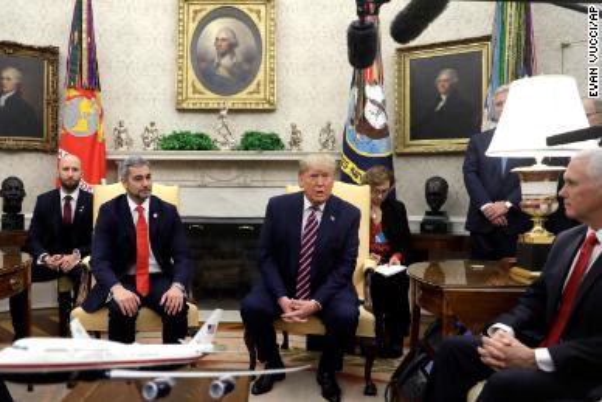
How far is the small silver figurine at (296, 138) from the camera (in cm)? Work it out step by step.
Edge pixels: (295, 123), (292, 150)
Actual span ~ 29.7 cm
Span in pixels = sqrt((295 - 292)**2 + (150 - 123)**2) = 27 px
Focal length ~ 600 px
Distance from the camera = focal length * actual span / span in pixels = 600 * 29.7 / 27 = 660.0 cm
